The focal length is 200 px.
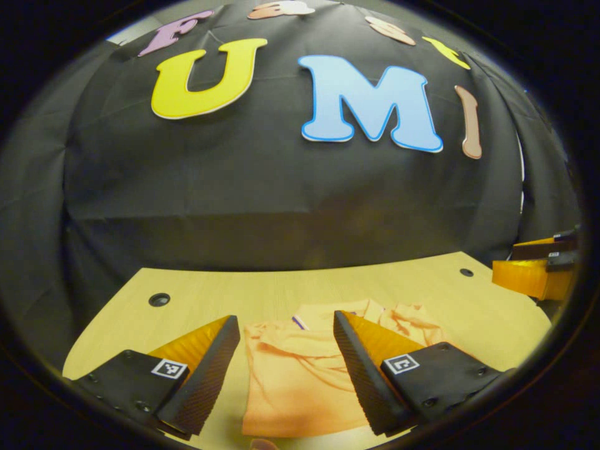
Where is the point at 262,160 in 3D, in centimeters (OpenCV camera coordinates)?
(-8.8, -17.4, 44.8)

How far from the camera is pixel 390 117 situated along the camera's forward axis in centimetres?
42.4

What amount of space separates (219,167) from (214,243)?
0.727 ft

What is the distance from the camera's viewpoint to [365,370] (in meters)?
0.07

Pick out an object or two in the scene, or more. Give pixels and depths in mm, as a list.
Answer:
- wooden table (209, 303): 370 mm
- orange polo shirt (295, 381): 201 mm

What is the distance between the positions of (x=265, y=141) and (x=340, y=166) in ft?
0.64

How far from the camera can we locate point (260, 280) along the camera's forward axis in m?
0.47

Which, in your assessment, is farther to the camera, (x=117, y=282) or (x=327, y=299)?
(x=117, y=282)

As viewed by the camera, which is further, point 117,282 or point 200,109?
point 117,282

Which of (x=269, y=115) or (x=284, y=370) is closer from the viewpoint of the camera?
(x=284, y=370)

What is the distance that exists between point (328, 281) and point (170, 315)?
0.38 meters

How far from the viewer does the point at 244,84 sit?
1.325ft

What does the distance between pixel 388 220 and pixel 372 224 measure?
5.1 centimetres

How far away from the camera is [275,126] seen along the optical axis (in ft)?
1.43

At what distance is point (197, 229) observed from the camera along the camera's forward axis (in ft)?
1.55

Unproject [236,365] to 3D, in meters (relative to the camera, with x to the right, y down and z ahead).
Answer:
(-0.093, 0.246, 0.225)

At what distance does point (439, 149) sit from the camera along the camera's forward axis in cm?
45.0

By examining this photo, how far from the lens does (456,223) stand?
1.832 ft
